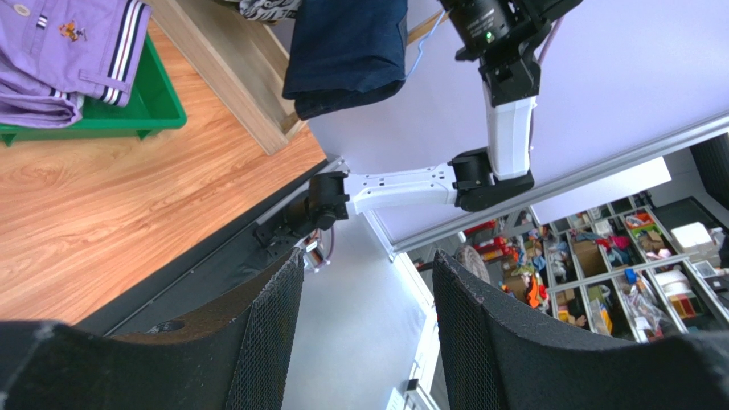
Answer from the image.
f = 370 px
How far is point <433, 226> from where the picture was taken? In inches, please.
38.3 inches
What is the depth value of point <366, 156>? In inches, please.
37.9 inches
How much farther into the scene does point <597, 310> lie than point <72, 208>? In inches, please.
149.6 inches
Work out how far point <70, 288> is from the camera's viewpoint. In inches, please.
16.0 inches
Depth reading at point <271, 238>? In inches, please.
25.9 inches
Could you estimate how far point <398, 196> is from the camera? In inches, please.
24.9 inches
